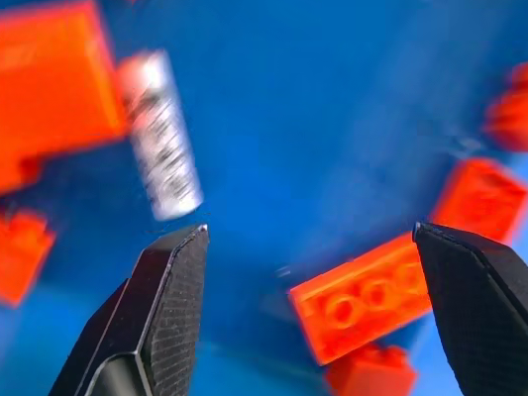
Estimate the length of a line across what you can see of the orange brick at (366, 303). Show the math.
Real size ≈ 2.8 cm
Edges: (347, 263), (382, 335)
Size in pixels = √((382 − 347)² + (335 − 263)²) = 80 px
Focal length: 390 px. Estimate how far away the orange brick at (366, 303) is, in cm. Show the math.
Depth = focal length × real size / size in pixels = 390 × 2.8 / 80 = 13.7 cm
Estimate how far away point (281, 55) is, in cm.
12.7
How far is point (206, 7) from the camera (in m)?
0.12
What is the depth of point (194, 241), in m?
0.10
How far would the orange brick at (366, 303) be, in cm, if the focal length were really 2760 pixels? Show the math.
Depth = focal length × real size / size in pixels = 2760 × 2.8 / 80 = 96.6 cm
